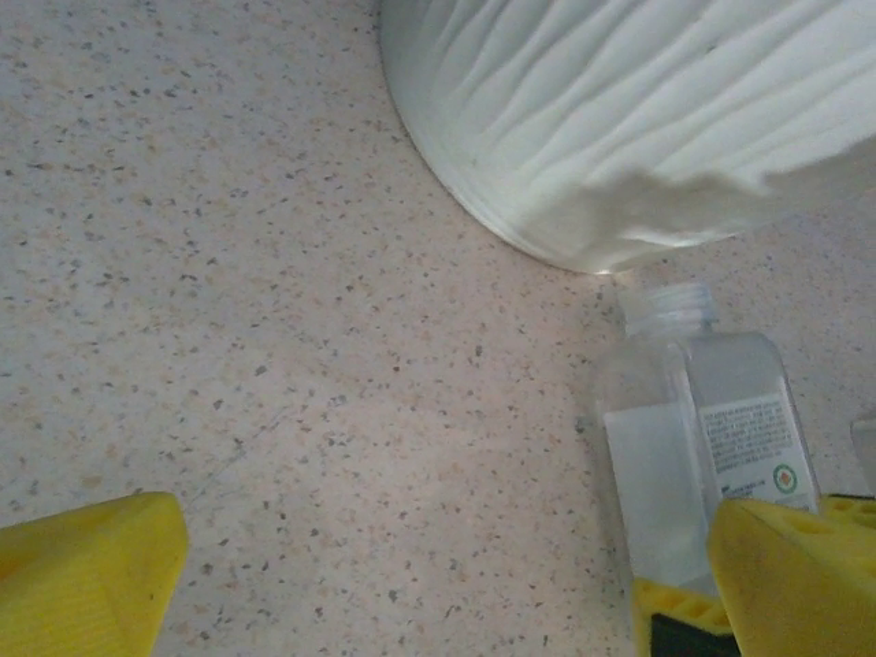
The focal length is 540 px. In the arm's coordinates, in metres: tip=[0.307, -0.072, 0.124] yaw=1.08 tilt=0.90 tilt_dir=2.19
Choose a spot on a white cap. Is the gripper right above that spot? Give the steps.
White cap: at (686, 301)
Where the gripper would land: (291, 507)
Gap right in the picture: about 0.162 m
Gap up in the picture: about 0.091 m
Picture right, in the arm's axes = (cos(yaw), sin(yaw)) = (cos(1.08), sin(1.08)) = (0.471, 0.882)
Picture up, in the arm's axes = (-sin(yaw), cos(yaw)) = (-0.882, 0.471)
Move = gap right * picture right + gap up * picture up = 0.162 * (0.471, 0.882) + 0.091 * (-0.882, 0.471) = (-0.004, 0.186) m
Target = tip + move = (0.307, -0.072) + (-0.004, 0.186) = (0.303, 0.114) m
Length of the move = sqrt((-0.004)^2 + 0.186^2) = 0.186 m
Lined up (within 0.02 m)? 0.186 >= 0.02, so no
